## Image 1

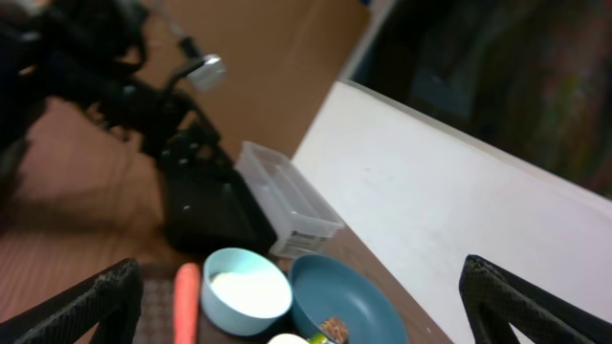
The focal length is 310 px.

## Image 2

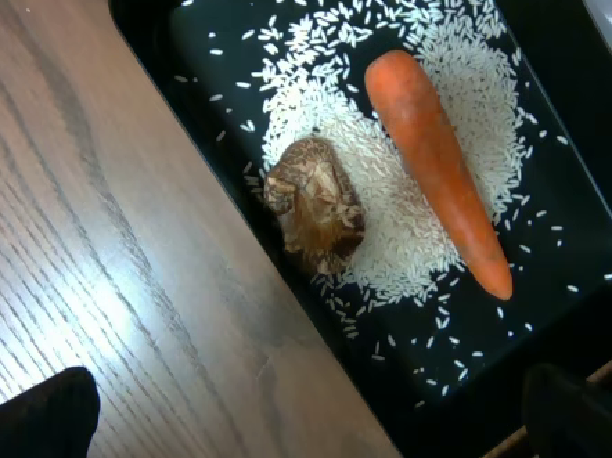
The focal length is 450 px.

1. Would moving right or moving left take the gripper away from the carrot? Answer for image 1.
right
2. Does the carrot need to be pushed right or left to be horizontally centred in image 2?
left
